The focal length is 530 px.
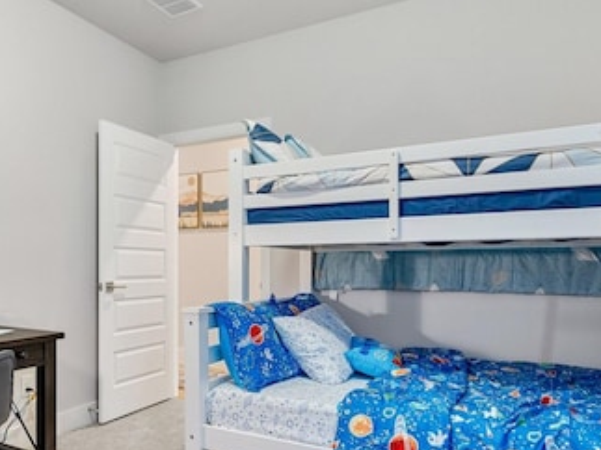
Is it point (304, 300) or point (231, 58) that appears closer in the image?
point (304, 300)

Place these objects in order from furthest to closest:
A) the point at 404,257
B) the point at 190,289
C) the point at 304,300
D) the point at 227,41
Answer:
1. the point at 190,289
2. the point at 227,41
3. the point at 404,257
4. the point at 304,300

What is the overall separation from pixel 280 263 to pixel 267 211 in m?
1.30

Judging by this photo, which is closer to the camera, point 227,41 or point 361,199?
point 361,199

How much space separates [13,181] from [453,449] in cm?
254

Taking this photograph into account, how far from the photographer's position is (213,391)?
2.14 meters

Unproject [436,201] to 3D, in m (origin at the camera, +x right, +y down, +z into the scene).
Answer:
(0.50, -0.08, 2.17)

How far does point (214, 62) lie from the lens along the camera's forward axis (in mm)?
4060

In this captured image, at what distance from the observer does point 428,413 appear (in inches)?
70.0

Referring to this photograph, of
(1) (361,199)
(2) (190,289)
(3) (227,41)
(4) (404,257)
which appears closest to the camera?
(1) (361,199)

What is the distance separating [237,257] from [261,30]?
198cm

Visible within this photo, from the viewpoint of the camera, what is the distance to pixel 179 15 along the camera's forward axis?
11.5 feet

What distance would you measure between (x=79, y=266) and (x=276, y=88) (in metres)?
1.85

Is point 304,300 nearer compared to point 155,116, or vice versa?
point 304,300

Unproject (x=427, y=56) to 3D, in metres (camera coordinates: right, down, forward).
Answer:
(0.73, -1.01, 3.48)

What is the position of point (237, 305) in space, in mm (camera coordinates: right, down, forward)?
(-285, 356, 2269)

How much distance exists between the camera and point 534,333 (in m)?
3.08

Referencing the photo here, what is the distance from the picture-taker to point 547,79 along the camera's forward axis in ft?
10.5

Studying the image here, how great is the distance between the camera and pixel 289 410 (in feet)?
6.51

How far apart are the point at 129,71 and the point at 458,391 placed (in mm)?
3096

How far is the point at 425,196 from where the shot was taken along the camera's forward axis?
2167 mm

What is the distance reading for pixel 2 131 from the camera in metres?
2.76

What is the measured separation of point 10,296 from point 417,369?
7.11 ft
